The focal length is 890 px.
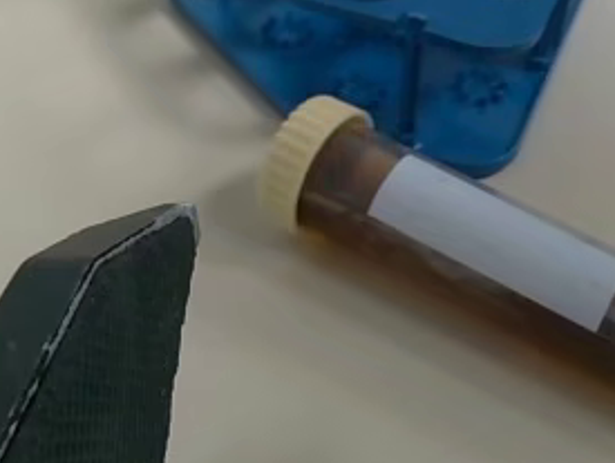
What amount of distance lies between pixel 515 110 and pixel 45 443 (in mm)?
204

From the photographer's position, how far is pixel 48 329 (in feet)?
0.23

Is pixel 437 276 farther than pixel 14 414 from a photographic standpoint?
Yes

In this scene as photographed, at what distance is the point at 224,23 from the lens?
0.906 feet

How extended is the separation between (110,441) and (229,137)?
17.7cm

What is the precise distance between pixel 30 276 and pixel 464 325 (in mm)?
140

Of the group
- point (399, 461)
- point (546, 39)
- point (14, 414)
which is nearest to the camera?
point (14, 414)

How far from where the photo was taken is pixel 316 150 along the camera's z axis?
203 millimetres

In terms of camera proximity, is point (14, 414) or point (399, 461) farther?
point (399, 461)

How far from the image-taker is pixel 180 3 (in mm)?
288

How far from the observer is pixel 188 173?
24.0cm

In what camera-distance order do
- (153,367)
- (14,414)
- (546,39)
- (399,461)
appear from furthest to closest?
(546,39) > (399,461) > (153,367) > (14,414)

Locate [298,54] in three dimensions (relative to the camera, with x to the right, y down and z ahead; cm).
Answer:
(-0.3, -5.2, 26.0)

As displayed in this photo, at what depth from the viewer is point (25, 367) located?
0.07 m

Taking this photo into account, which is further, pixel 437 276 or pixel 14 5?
pixel 14 5

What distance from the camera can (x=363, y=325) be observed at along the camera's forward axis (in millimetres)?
205

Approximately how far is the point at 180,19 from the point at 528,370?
6.41 inches

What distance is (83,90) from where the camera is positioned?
0.26m

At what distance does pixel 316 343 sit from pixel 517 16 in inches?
3.66

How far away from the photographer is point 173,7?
0.29 m

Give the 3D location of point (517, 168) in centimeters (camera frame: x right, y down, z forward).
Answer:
(5.8, -1.7, 24.0)

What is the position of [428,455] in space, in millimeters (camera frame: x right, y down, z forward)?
(25, 45, 183)

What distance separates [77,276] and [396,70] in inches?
7.28
